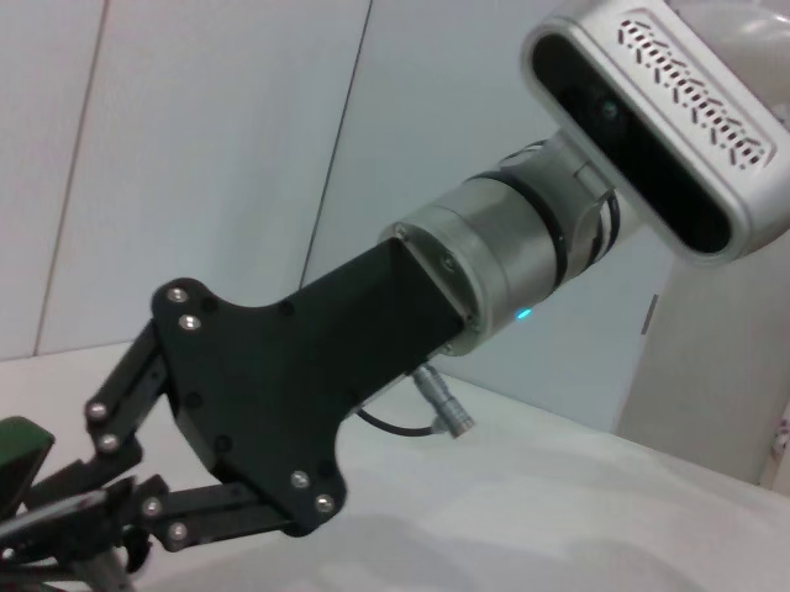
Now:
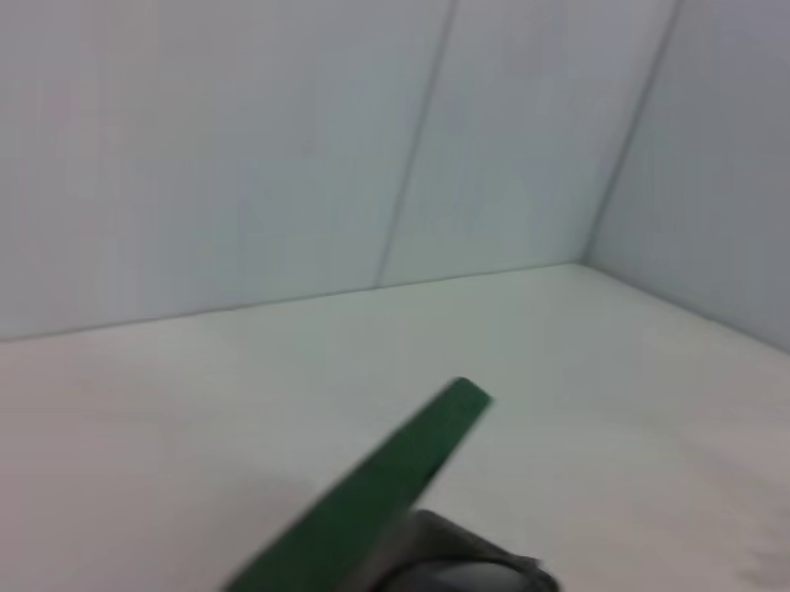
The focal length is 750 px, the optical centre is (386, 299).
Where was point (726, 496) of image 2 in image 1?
[386, 514]
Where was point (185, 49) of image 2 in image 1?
out of view
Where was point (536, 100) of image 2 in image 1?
[211, 163]
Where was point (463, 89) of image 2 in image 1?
[120, 149]
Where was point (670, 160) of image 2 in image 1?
[361, 219]
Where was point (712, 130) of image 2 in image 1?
[392, 190]
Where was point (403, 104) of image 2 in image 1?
[46, 163]
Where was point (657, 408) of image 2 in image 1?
[338, 444]
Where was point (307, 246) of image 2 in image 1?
out of view
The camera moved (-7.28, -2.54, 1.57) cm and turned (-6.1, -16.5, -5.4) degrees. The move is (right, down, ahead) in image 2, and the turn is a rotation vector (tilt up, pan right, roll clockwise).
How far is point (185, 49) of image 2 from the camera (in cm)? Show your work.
Same point in image 1: out of view, so can't triangulate
Depth by eye ≈ 36.5 cm
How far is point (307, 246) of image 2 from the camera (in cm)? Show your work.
Same point in image 1: out of view, so can't triangulate
Depth by eye ≈ 49.6 cm
